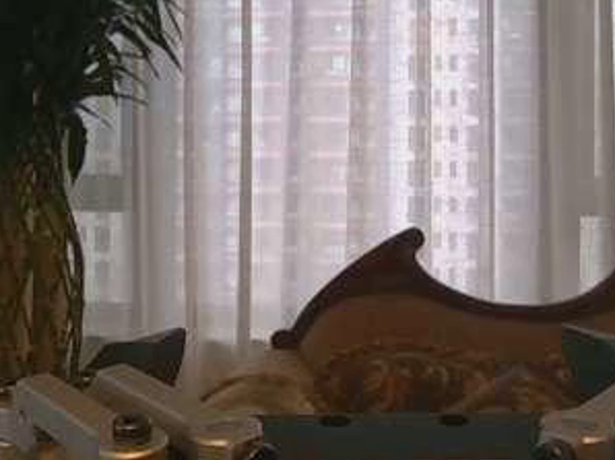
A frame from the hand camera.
The estimated depth of the point at column 595, row 153 from the camera is 2.51m.
The photo places the point at column 452, row 97 at a depth of 2.54m.
From the viewpoint of this photo, the point at column 601, row 180 is 2.51m away.
Between the point at column 436, row 316 and the point at column 455, row 50, the distance is 0.97m.
Of the point at column 455, row 50 and the point at column 436, row 316, the one sitting further away is the point at column 455, row 50.
The Euclidean distance from the point at column 521, row 250 to the point at column 104, row 147 measures 1.40m.
Measured from the camera, the point at column 104, row 147 is 2.70m away.
